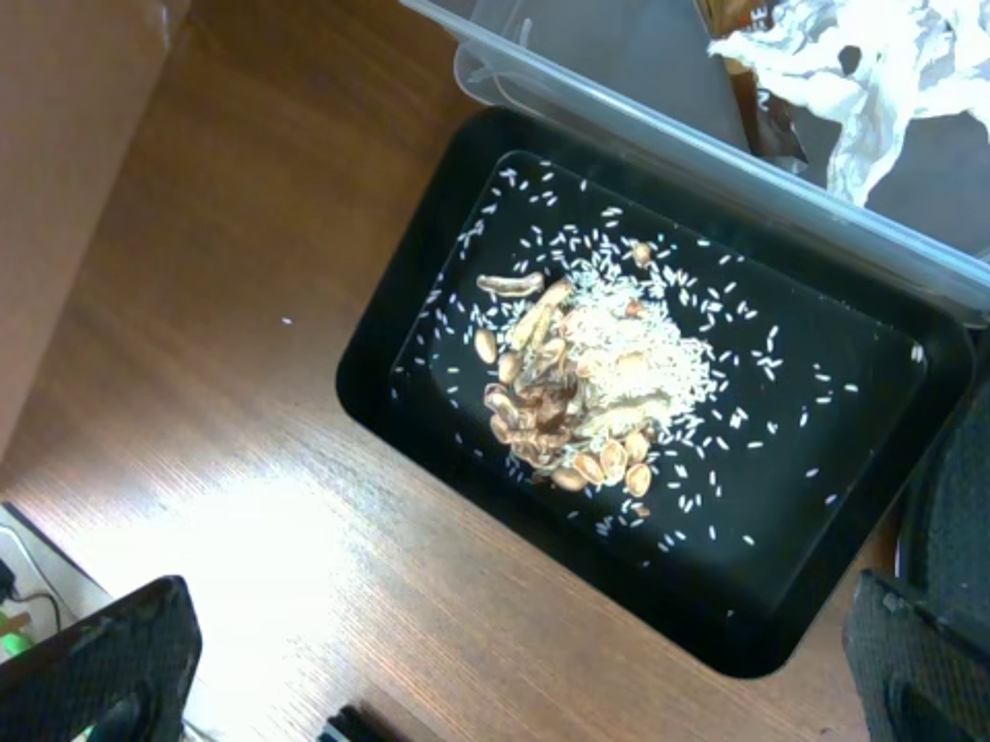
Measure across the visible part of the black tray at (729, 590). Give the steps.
True span ≈ 28.0 cm
Opposite edges: (415, 221), (875, 521)
Apparent span = sqrt((875 - 415)^2 + (521 - 221)^2) = 549 px
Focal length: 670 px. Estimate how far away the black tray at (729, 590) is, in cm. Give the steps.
Depth = focal length * true span / apparent span = 670 * 28.0 / 549 = 34.2 cm
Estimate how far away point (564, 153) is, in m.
0.370
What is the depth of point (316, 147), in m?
0.437
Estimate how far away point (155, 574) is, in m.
0.476
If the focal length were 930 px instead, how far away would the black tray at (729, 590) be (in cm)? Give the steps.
Depth = focal length * true span / apparent span = 930 * 28.0 / 549 = 47.4 cm
